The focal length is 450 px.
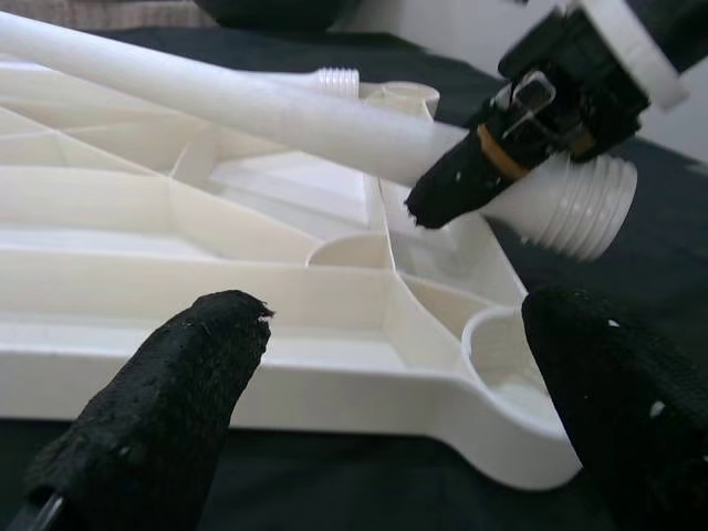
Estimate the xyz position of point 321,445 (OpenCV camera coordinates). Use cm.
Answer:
(-1.3, 6.5, 16.1)

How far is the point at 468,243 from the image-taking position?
246 mm

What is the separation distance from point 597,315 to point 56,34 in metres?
0.319

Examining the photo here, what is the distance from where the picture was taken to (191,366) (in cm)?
7.1

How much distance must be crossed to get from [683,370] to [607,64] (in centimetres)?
13.8

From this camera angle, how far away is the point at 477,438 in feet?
0.520

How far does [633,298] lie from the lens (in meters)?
0.247

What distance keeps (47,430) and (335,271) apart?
0.119 metres

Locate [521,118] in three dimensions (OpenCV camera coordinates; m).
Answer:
(0.065, -0.059, 0.179)

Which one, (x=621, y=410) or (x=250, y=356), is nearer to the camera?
(x=621, y=410)

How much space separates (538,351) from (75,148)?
0.292 metres

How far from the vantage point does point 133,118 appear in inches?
12.22

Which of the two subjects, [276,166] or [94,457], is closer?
[94,457]

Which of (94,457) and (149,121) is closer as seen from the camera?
(94,457)

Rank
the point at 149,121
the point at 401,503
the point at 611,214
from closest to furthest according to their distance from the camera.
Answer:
the point at 401,503 → the point at 611,214 → the point at 149,121

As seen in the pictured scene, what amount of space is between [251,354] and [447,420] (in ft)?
0.324

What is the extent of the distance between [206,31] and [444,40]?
0.422m

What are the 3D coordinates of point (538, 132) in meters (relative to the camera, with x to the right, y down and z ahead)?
(0.073, -0.054, 0.180)

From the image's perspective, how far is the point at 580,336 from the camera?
3.11 inches

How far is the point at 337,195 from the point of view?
0.322 m

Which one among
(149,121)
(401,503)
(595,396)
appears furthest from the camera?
(149,121)

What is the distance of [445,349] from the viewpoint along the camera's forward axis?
17.1 cm

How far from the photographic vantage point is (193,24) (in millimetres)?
952
